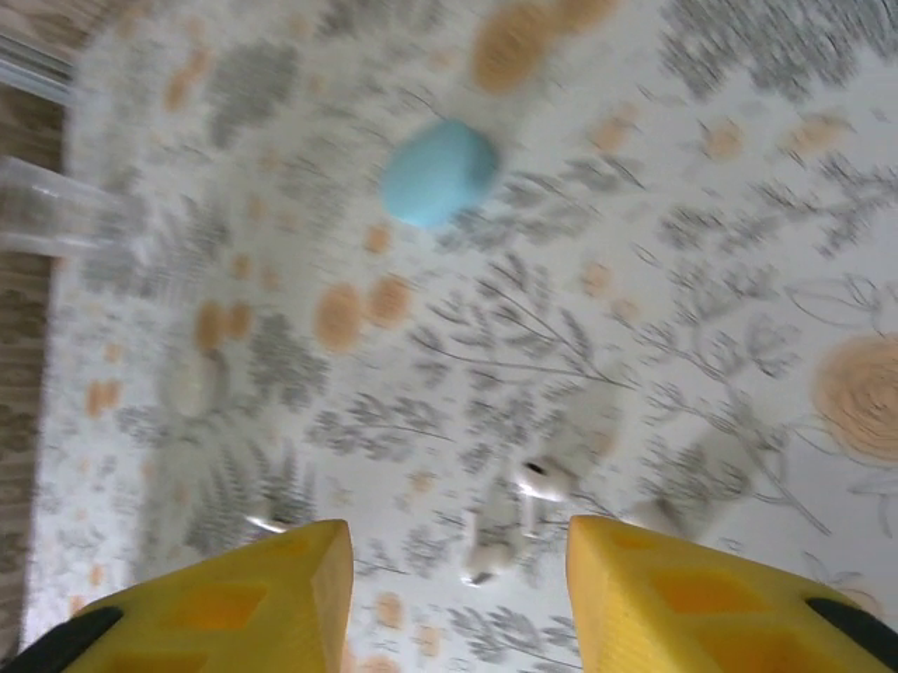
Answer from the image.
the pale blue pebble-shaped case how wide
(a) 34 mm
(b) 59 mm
(b) 59 mm
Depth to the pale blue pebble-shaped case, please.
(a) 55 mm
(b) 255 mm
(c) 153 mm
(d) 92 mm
(b) 255 mm
